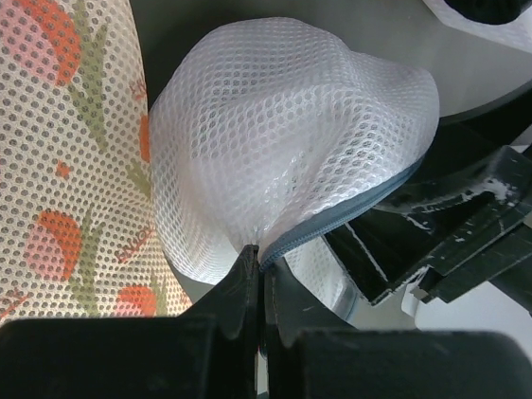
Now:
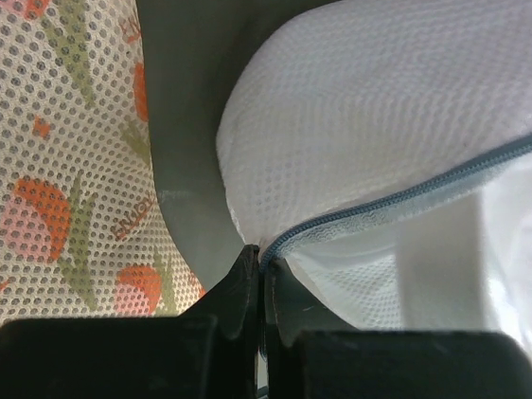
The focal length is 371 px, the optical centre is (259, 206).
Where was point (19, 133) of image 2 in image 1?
[45, 174]
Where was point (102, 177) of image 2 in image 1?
[110, 209]
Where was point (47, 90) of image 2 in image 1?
[69, 140]
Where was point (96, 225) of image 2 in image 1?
[102, 249]
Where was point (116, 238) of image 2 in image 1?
[119, 261]
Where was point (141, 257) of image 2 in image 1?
[139, 278]
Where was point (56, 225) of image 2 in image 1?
[69, 249]
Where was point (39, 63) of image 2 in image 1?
[64, 119]
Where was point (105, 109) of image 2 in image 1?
[115, 153]
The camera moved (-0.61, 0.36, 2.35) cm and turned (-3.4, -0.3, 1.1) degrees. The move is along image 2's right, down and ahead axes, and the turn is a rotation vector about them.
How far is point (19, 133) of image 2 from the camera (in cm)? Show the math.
Same point in image 1: (45, 174)
Lens distortion: small
Corrected for the turn = (45, 174) rotated by (3.4, 0.3, -1.1) degrees = (45, 156)
Parallax in x = 45 - 19 = 26 px
Pixels from centre = 45 - 259 = -214 px
Depth = (focal length * move right - pixels from centre * move ahead) / parallax = (371 * (-0.61) - (-214) * 2.35) / 26 = (-226.31 - (-502.9)) / 26 = 276.59 / 26 = 10.6 cm
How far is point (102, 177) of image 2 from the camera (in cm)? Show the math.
Same point in image 1: (110, 209)
Lens distortion: small
Corrected for the turn = (110, 209) rotated by (3.4, 0.3, -1.1) degrees = (112, 190)
Parallax in y = 190 - 177 = 13 px
Pixels from centre = 190 - 206 = -16 px
Depth = (focal length * move down - pixels from centre * move ahead) / parallax = (371 * 0.36 - (-16) * 2.35) / 13 = (133.56 - (-37.6)) / 13 = 171.16 / 13 = 13.2 cm
